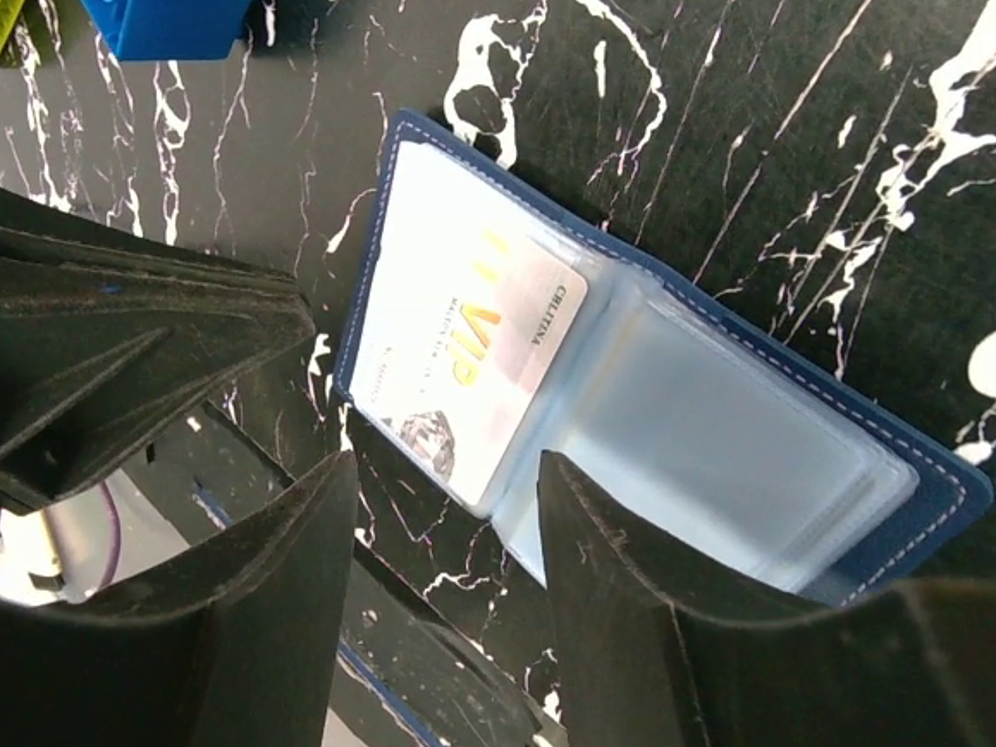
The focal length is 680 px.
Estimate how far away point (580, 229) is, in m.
0.158
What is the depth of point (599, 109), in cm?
15.0
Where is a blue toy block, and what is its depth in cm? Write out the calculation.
Position in the image: (155, 9)
Edge pixels: (86, 9), (246, 9)
Apparent size = 246 − 86 = 160 px
Real size ≈ 4.7 cm
Distance = focal length × real size ÷ apparent size = 680 × 4.7 ÷ 160 = 20.0 cm
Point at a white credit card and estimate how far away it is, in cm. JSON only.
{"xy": [473, 307], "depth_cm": 18.0}
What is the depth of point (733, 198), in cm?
13.7
